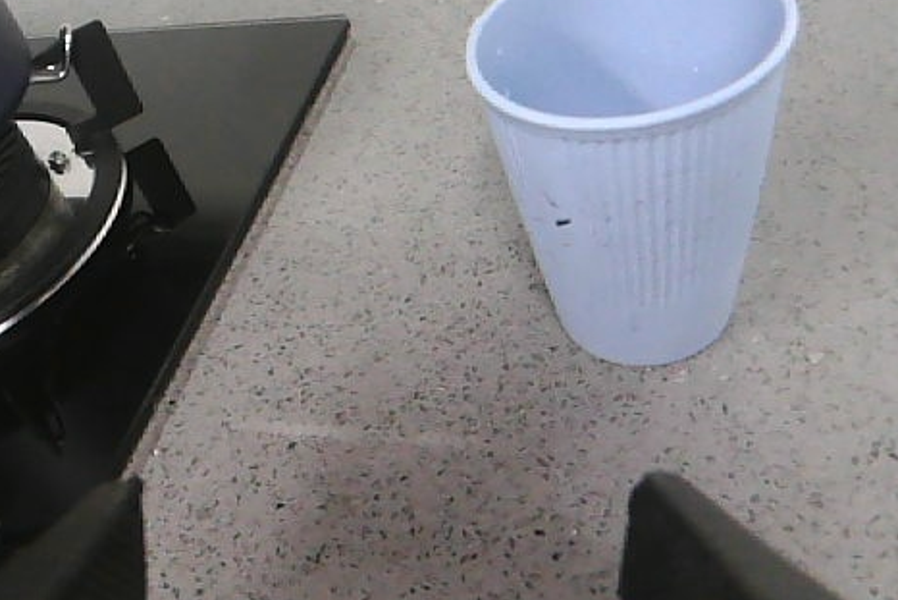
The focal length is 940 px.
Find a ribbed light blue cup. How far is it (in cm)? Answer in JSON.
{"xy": [627, 68], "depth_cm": 29.7}
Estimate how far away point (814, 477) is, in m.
0.27
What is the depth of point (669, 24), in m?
0.28
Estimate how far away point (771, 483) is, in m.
0.27
